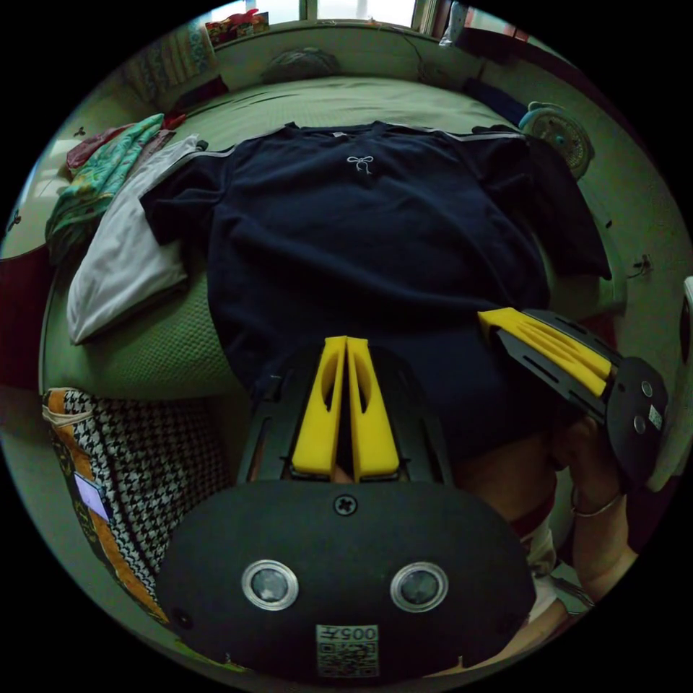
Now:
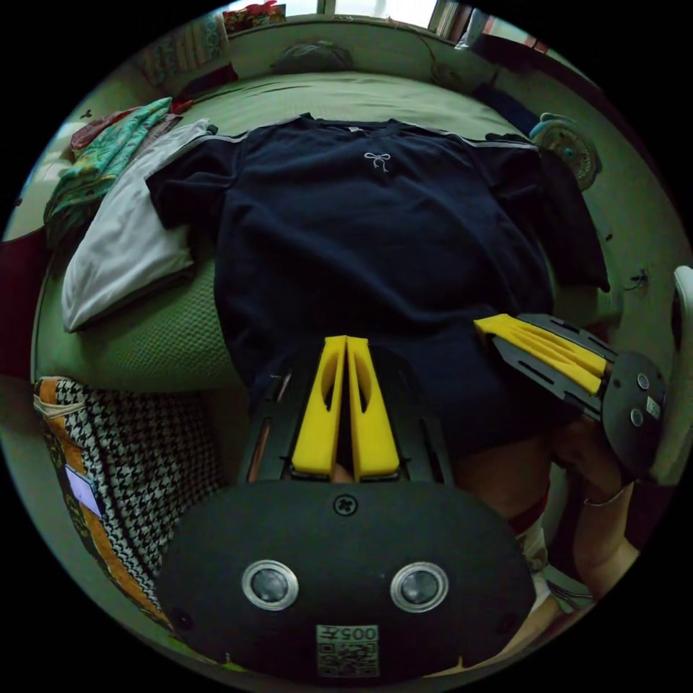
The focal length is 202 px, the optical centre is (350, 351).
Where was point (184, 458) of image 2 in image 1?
[190, 465]
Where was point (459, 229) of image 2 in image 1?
[445, 224]
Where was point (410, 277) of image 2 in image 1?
[395, 277]
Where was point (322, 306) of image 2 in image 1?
[307, 311]
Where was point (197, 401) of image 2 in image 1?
[203, 409]
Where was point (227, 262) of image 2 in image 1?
[217, 274]
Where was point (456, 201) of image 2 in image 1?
[443, 197]
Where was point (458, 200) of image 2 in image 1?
[444, 196]
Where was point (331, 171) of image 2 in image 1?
[315, 178]
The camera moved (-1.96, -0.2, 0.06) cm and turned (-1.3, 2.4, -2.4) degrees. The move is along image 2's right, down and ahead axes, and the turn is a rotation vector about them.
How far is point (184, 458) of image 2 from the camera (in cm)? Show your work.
Match in image 1: (190, 465)
Lens distortion: too large to triangulate
Depth: about 33.5 cm
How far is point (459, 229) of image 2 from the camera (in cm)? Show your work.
Match in image 1: (445, 224)
Lens distortion: too large to triangulate
Depth: about 18.6 cm
